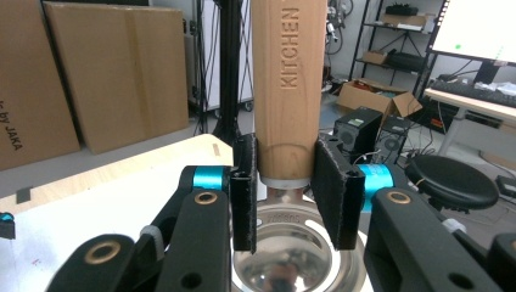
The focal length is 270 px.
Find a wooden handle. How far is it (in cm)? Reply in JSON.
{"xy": [289, 21], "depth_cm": 8.4}
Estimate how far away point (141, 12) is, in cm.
166.2
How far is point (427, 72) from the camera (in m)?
2.361
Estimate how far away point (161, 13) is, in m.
1.748
